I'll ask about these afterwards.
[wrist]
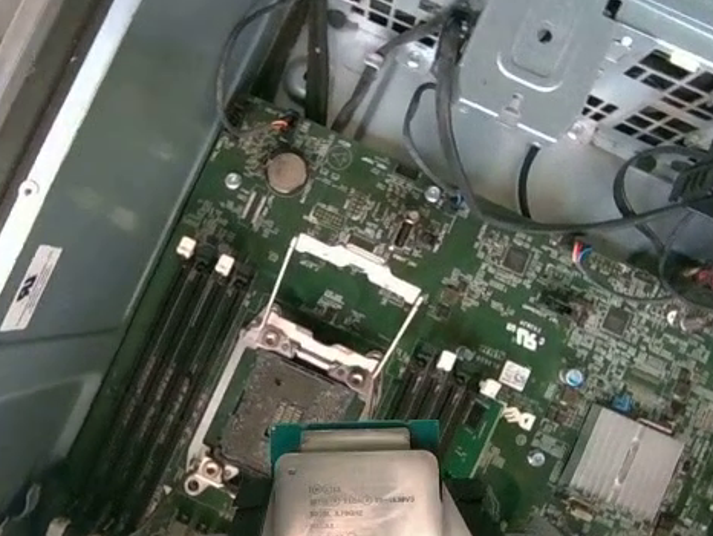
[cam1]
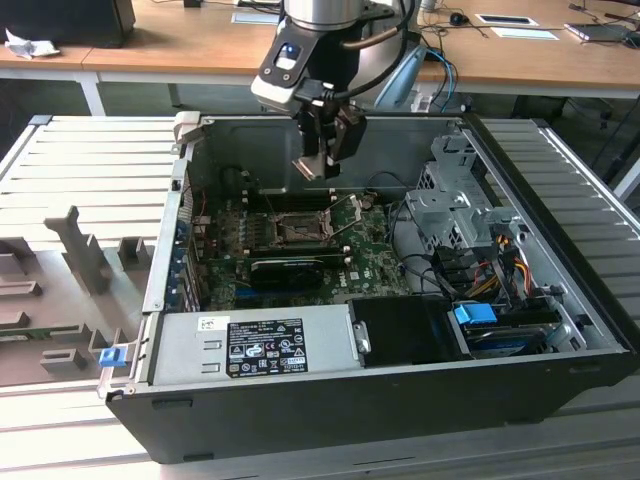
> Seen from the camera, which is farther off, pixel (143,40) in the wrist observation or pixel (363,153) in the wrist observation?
pixel (363,153) in the wrist observation
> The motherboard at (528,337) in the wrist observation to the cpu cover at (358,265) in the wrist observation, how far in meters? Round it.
0.09 metres
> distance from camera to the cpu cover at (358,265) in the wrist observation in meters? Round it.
0.31 metres
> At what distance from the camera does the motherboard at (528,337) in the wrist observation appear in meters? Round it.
0.31 metres
